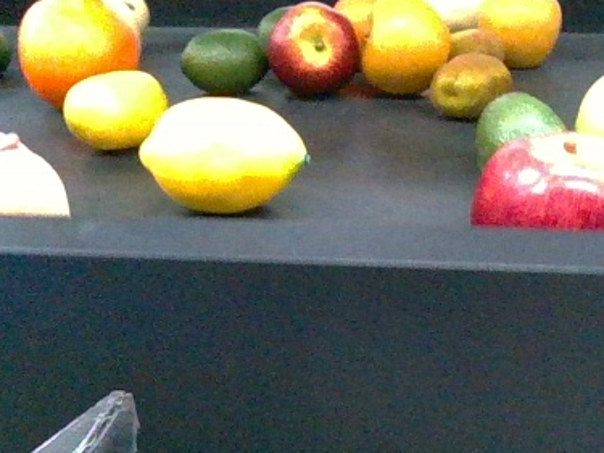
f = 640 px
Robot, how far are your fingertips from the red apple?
0.186 m
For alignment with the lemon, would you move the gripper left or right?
left
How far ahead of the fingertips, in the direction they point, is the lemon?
0.252 m
